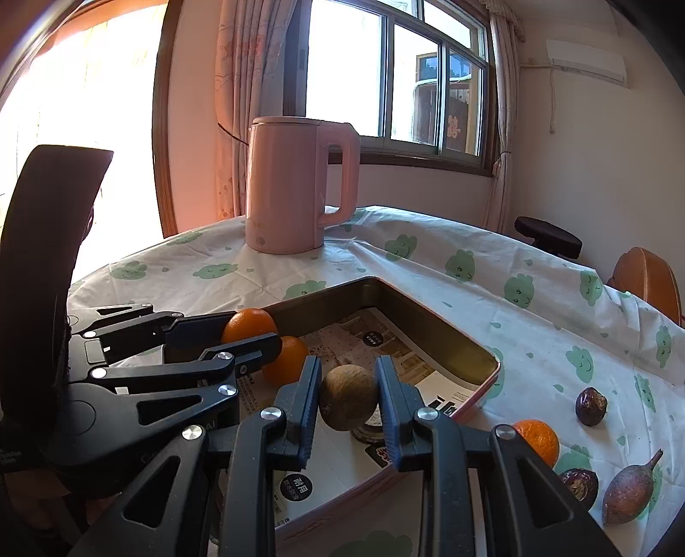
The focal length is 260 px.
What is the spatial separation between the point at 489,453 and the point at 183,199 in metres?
1.132

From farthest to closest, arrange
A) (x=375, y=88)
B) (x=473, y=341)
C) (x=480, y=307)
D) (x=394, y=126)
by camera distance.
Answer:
(x=394, y=126) → (x=375, y=88) → (x=480, y=307) → (x=473, y=341)

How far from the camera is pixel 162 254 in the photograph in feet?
1.130

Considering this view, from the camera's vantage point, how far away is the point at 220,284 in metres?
0.316

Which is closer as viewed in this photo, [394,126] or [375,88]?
[375,88]

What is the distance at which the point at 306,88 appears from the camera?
2.931 feet

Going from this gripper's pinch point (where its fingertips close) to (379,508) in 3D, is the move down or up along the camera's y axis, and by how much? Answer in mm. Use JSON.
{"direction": "down", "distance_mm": 84}

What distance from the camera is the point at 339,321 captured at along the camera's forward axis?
0.257 metres

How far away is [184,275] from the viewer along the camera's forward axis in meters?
0.329

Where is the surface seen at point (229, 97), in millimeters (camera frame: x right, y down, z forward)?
(-416, -705, 674)

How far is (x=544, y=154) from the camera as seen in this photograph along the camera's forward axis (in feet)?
5.078

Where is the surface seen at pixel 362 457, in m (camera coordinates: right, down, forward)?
(0.010, 0.101, 0.141)

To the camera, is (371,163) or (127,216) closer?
(127,216)

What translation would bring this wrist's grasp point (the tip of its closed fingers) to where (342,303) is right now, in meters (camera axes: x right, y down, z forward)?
(-0.004, -0.028, 0.118)

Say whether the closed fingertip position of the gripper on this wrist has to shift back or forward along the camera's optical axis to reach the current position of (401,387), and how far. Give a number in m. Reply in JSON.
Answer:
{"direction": "back", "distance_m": 0.034}

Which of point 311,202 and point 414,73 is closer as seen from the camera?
point 311,202

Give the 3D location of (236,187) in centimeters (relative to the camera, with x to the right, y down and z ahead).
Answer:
(-40.1, -39.8, 85.0)

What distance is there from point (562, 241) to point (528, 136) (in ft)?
3.514

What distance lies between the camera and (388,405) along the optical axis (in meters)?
0.084

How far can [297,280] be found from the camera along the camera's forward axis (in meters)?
0.330

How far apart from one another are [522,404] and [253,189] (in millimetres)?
435

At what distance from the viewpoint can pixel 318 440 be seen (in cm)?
15.1

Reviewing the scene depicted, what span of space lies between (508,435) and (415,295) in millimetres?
242

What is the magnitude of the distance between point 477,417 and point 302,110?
1.225 metres

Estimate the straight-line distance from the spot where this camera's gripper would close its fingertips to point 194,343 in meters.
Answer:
0.096

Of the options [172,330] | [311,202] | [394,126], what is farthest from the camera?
[394,126]

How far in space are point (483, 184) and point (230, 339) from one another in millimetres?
2285
